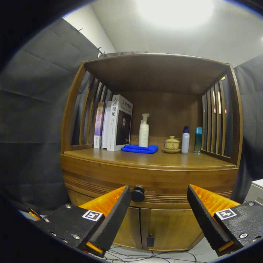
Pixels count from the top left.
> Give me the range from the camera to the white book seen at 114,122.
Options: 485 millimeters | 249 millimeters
485 millimeters
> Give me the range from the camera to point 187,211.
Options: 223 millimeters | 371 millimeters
223 millimeters
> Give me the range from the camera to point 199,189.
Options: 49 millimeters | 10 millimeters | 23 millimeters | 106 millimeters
106 millimeters
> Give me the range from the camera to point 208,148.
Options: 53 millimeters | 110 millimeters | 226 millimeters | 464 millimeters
464 millimeters
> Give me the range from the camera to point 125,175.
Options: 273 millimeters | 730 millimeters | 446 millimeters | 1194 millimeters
273 millimeters
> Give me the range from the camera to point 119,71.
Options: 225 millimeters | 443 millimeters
443 millimeters
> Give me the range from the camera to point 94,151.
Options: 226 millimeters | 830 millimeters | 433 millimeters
433 millimeters
